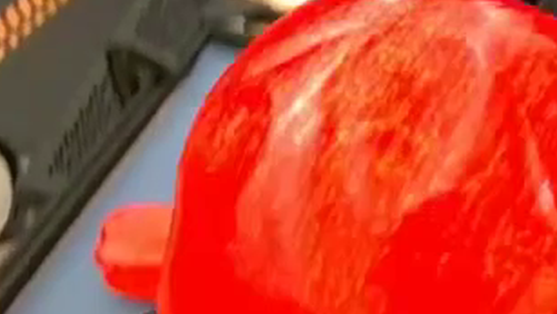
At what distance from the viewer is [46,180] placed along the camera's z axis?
924mm

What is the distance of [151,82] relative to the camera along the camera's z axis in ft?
2.068

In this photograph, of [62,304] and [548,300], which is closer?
[548,300]

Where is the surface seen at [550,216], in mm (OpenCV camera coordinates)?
(30, 6, 61)

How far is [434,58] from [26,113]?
188.4cm

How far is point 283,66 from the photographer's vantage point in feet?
0.245

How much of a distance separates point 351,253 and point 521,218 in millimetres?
19

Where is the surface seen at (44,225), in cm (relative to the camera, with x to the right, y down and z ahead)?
(-19.1, 5.9, 50.8)

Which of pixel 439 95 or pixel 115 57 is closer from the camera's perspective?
pixel 439 95

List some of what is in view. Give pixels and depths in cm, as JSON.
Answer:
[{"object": "red apple", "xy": [441, 255], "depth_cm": 6.1}]

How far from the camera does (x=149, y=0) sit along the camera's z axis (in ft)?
4.005

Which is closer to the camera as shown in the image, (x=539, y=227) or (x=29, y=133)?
(x=539, y=227)

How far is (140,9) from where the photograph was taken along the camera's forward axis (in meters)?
1.198

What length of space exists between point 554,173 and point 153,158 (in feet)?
1.750

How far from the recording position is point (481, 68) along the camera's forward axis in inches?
2.65

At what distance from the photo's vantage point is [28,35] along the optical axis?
2037 millimetres

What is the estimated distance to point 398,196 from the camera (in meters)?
0.063
